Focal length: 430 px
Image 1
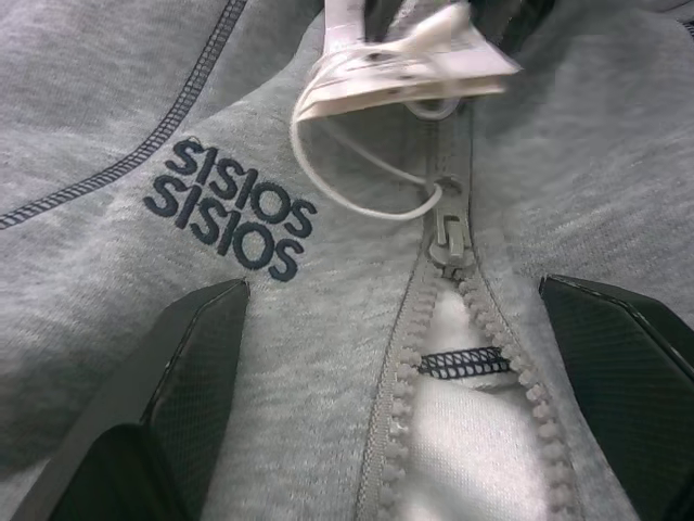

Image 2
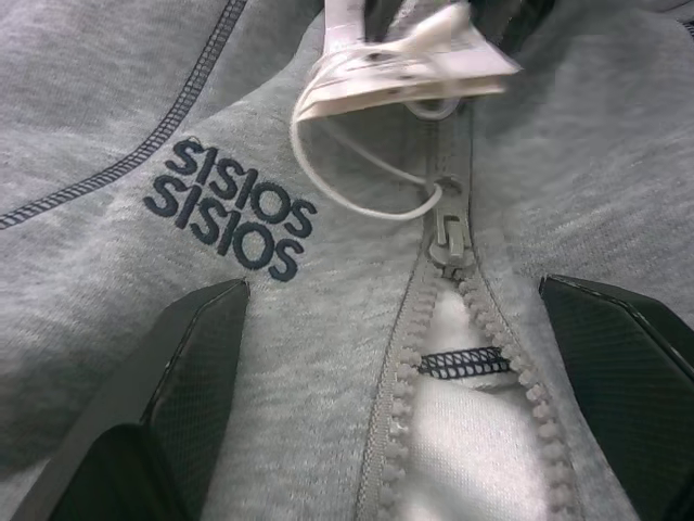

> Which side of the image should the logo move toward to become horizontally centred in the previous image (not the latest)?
right
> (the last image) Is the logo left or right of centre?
left
